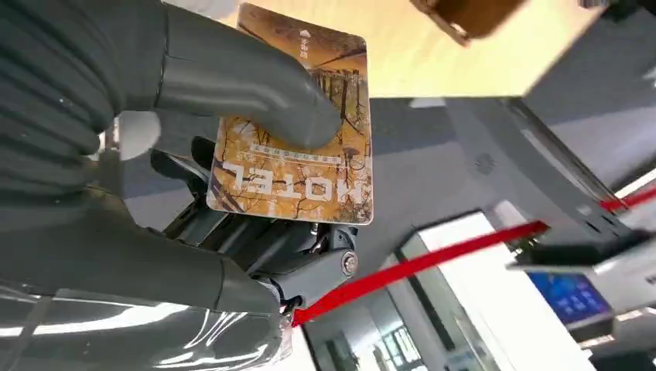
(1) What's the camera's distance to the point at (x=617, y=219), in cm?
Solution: Looks like 115 centimeters.
